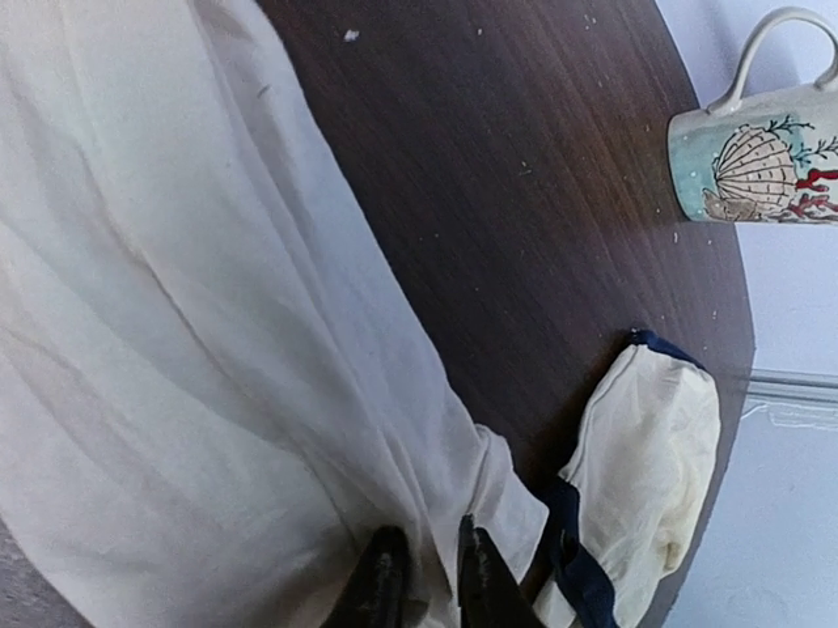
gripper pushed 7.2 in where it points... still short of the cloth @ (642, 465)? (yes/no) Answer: No.
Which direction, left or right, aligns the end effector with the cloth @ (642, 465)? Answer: Right.
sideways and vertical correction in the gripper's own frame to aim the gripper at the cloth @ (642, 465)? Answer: Right by 4.0 in; down by 2.1 in.
